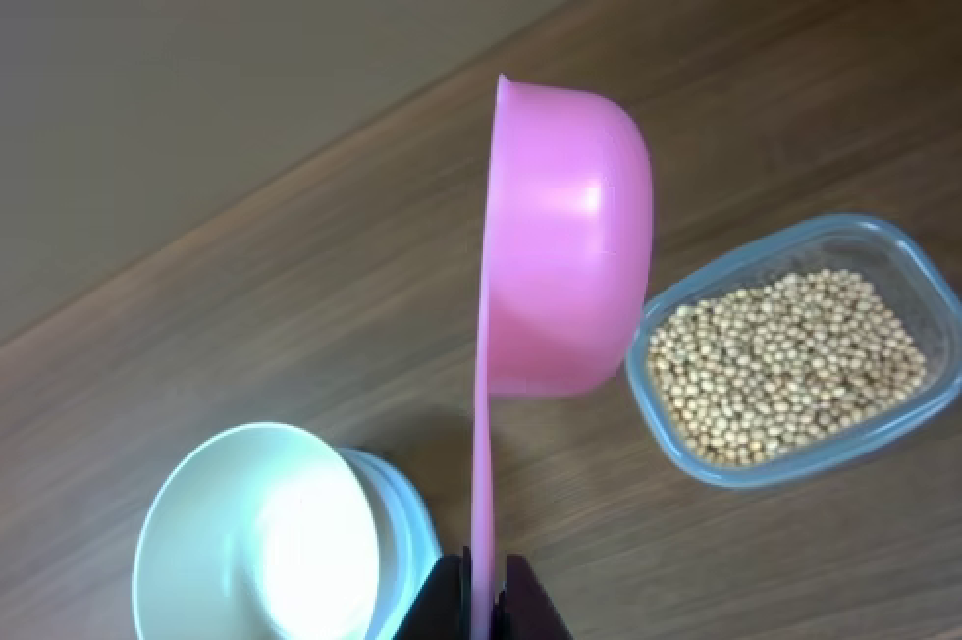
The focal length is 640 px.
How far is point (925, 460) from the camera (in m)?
0.358
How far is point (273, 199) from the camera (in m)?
0.572
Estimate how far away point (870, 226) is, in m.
0.329
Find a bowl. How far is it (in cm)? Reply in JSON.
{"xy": [258, 546], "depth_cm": 43.3}
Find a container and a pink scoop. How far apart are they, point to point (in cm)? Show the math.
Container: at (841, 242), depth ≈ 34.5 cm
Pink scoop: at (566, 236), depth ≈ 11.7 cm
Offset in the image plane ≈ 18.4 cm
Depth offset = 34.5 - 11.7 = 22.8 cm
Straight-line distance = √(offset in the image plane² + depth offset²) = √(18.4² + 22.8²) = 29.3 cm
